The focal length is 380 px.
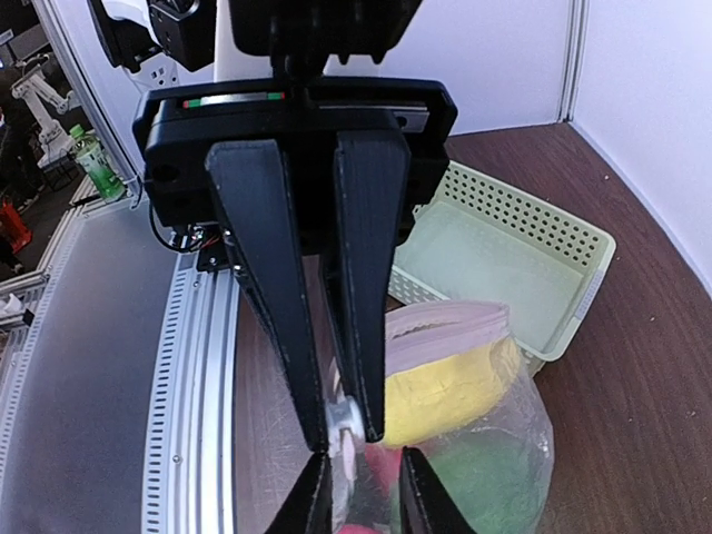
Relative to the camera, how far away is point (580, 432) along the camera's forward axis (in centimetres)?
34.3

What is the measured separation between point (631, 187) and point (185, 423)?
0.832 metres

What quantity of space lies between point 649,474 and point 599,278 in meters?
0.238

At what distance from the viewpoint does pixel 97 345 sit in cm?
51.0

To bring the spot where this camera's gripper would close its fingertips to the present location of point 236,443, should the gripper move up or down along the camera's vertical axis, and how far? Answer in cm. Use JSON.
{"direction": "down", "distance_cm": 15.6}

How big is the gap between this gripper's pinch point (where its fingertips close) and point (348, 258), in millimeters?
56

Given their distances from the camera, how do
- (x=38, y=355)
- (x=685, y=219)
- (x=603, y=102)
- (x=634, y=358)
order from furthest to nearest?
1. (x=603, y=102)
2. (x=38, y=355)
3. (x=685, y=219)
4. (x=634, y=358)

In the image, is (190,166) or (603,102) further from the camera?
(603,102)

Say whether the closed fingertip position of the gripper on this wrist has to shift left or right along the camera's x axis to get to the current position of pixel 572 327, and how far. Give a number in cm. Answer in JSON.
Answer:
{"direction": "right", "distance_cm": 21.2}

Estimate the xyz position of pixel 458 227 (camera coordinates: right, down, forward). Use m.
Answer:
(0.147, -0.057, 0.556)

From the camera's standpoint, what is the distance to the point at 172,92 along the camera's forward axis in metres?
0.093

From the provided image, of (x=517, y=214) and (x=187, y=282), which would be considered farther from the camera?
(x=187, y=282)

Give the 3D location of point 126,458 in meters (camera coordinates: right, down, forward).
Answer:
(-0.311, 0.256, 0.386)

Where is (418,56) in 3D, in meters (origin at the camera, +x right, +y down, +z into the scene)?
(0.109, -0.397, 0.638)

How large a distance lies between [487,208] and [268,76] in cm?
48.1

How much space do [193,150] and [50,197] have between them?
12.128ft

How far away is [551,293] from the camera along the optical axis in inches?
18.17

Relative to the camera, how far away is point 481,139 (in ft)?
2.318

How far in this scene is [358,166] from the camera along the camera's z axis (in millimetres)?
93

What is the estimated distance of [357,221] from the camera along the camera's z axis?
0.090 meters

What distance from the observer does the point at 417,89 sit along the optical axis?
0.359ft

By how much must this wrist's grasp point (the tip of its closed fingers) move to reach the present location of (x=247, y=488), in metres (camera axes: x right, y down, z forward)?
(-0.129, 0.196, 0.267)

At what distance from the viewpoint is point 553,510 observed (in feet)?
0.973

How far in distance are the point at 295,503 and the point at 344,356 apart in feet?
0.126

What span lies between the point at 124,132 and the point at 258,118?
788mm

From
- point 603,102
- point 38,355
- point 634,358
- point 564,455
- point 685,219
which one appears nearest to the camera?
point 564,455
